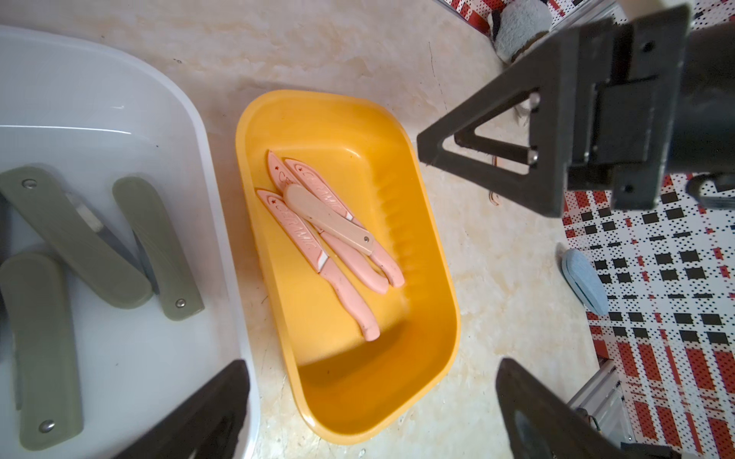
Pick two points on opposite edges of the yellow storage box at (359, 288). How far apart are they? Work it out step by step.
Actual size ~ 25.2 cm
Edge pixels: (307, 92), (394, 420)
Apparent size = sqrt((394 - 307)**2 + (420 - 92)**2) = 339 px
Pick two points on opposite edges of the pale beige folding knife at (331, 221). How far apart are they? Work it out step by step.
Actual size ~ 10.6 cm
Edge pixels: (286, 190), (375, 252)
Apparent size = sqrt((375 - 286)**2 + (252 - 190)**2) = 108 px
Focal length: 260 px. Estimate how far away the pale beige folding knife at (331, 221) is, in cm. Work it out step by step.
Distance from the camera = focal length * actual size / apparent size = 260 * 10.6 / 108 = 25.5 cm
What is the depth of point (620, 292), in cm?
56.8
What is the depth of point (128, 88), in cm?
15.7
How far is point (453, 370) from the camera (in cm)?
31.5
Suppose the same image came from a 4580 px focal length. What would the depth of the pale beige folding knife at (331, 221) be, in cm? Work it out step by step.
Distance from the camera = focal length * actual size / apparent size = 4580 * 10.6 / 108 = 449.5 cm
